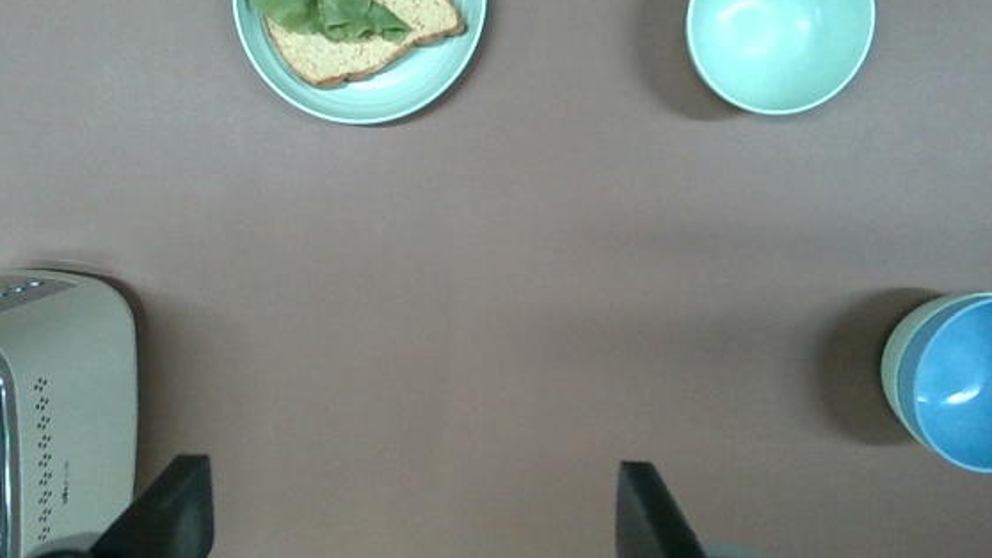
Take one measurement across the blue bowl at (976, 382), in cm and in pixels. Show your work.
Physical size ≈ 13.4 cm
Edge pixels: (958, 297), (958, 466)
Size in the image = 466 − 297 = 169 px
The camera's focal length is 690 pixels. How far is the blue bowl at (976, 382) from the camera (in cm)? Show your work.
Depth = focal length × physical size / size in the image = 690 × 13.4 / 169 = 54.7 cm
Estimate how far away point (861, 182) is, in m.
0.56
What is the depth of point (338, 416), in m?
0.60
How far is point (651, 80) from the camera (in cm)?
55.9
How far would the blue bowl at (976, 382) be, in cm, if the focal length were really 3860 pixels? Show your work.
Depth = focal length × physical size / size in the image = 3860 × 13.4 / 169 = 306.1 cm
